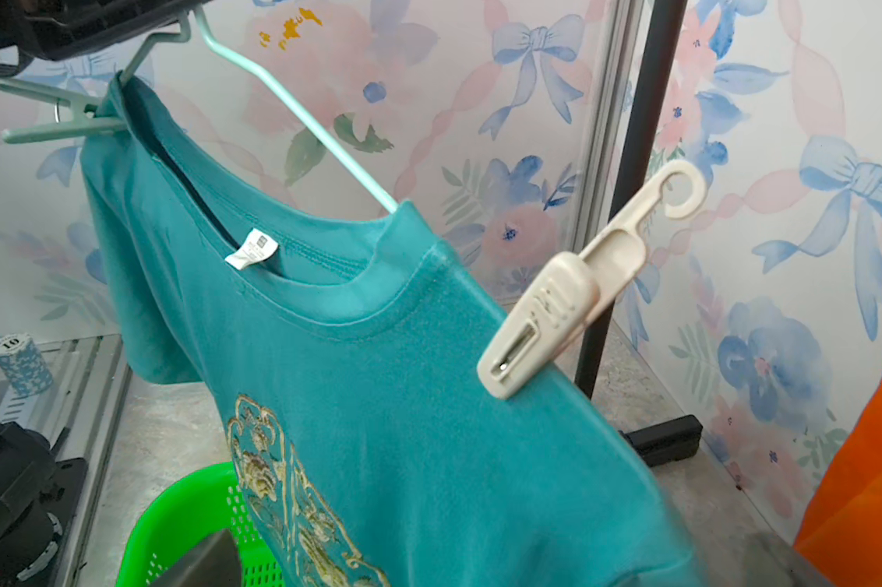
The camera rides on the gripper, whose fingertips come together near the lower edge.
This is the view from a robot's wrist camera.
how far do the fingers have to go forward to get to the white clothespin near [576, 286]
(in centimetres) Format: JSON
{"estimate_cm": 5.6}

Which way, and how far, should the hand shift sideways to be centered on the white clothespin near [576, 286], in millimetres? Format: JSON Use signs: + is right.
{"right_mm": 18}

